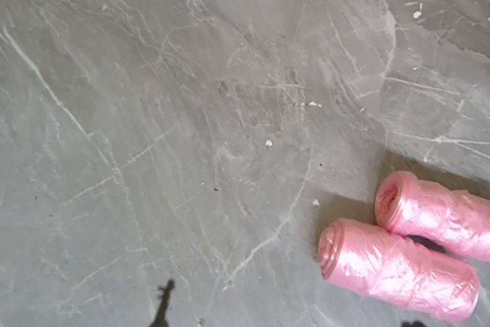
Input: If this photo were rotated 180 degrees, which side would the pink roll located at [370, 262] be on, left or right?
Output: left
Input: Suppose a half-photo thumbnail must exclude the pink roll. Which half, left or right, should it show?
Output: left
